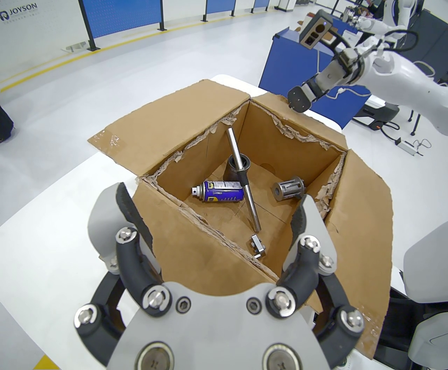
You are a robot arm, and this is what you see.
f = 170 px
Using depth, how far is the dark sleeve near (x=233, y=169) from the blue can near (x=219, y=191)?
It comes to 5.7 centimetres.

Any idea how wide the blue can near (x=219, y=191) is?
Looks like 4.5 centimetres.

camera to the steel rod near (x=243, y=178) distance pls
35.2 centimetres, roughly.

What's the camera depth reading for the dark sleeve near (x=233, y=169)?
Estimated at 36.2 centimetres.

